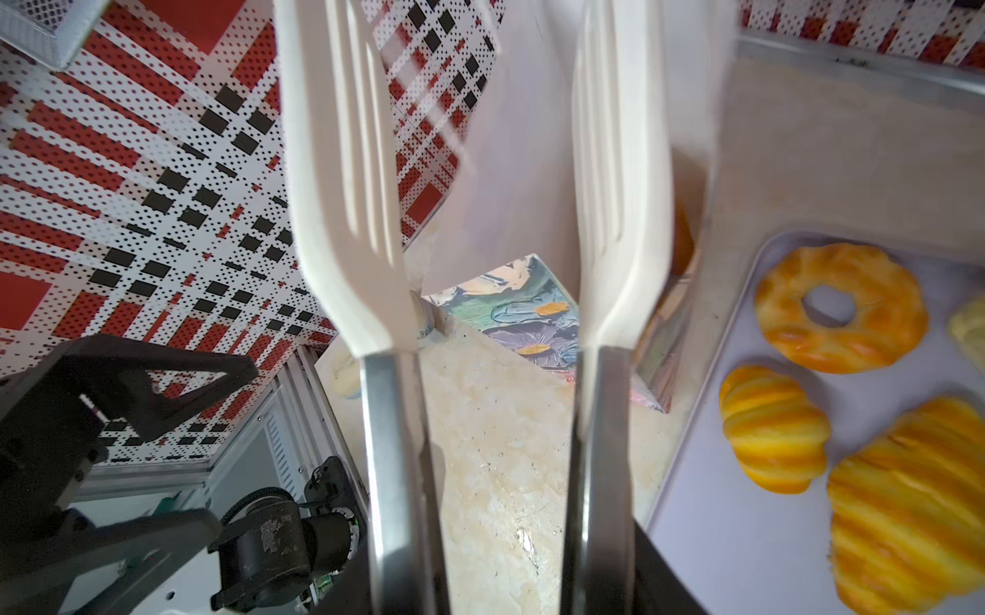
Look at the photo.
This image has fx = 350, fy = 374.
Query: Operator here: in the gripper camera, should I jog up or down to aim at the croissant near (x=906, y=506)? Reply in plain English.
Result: For the fingers to point right at the croissant near (x=906, y=506), the wrist-cam view says move down.
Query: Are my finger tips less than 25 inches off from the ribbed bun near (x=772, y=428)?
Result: yes
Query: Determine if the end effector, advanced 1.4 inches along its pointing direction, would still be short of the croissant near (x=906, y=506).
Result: yes
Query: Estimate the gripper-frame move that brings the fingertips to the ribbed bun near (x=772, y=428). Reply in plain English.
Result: The hand-frame displacement from the fingertips to the ribbed bun near (x=772, y=428) is 8.2 inches to the right, 4.3 inches down and 5.0 inches forward.
